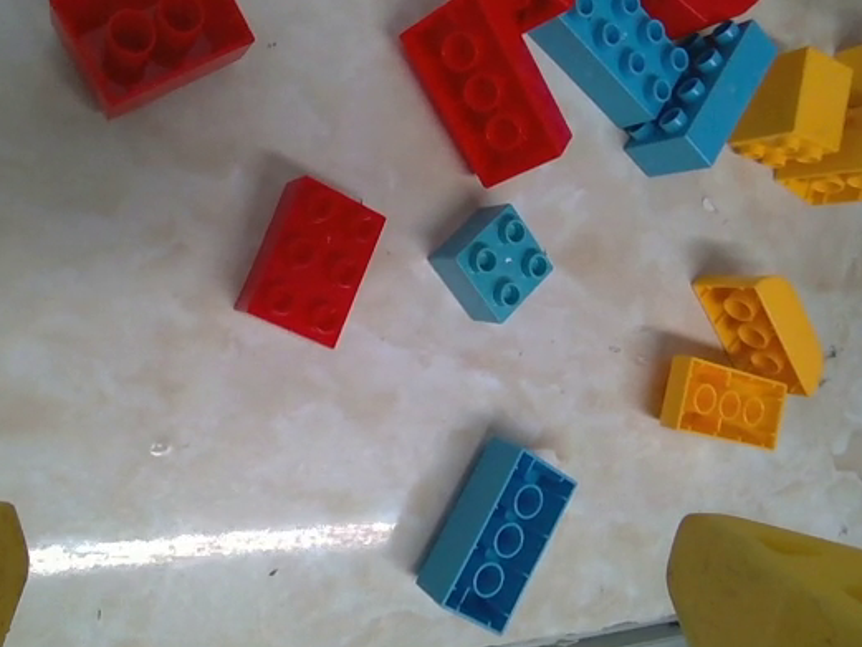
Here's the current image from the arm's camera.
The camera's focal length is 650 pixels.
(1) Could you tell me whether the red brick at (x=311, y=260) would fit into a gap 6 cm wide? Answer yes or no.
Solution: Yes.
(2) How far are the small blue brick at (x=492, y=260) and the long blue brick at (x=497, y=533) from each other?
Solution: Around 9.9 cm.
